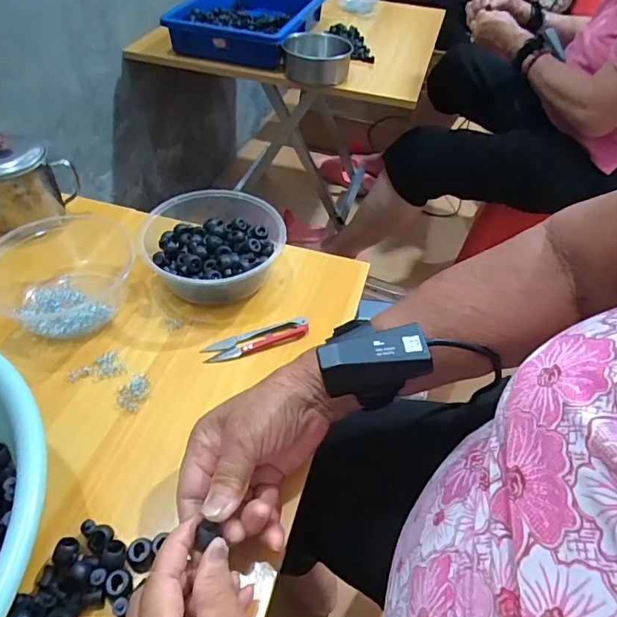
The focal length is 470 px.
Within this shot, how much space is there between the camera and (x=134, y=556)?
31.8 cm

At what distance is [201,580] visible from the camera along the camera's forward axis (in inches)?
10.91

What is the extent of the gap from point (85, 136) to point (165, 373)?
68.6cm

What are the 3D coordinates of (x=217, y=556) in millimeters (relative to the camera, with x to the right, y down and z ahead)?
(-55, 148, 288)

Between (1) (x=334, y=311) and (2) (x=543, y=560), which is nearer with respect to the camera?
(2) (x=543, y=560)

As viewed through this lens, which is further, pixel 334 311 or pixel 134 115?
pixel 134 115

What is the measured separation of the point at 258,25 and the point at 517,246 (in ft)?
2.942

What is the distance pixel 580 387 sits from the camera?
0.646ft

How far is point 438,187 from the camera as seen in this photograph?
0.951 metres

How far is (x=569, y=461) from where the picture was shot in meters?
0.187

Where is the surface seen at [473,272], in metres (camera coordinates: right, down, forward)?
(0.116, -0.025, 0.334)

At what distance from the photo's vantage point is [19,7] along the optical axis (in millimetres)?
678

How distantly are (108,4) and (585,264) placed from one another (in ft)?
3.181

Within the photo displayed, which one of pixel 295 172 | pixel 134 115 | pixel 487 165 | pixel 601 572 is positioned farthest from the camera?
pixel 295 172

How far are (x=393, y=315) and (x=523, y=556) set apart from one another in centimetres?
18.3

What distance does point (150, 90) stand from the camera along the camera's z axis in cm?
97.9

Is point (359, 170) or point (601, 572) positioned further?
point (359, 170)

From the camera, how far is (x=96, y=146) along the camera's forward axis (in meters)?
0.940

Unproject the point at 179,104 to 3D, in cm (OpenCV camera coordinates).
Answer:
(-29.6, -46.9, 107.2)

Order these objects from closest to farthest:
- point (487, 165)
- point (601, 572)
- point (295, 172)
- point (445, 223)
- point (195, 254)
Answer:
point (601, 572) → point (195, 254) → point (487, 165) → point (445, 223) → point (295, 172)

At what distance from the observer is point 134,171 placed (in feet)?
3.594

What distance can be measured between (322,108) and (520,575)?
1.484 m

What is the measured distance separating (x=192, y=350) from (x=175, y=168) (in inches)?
37.02
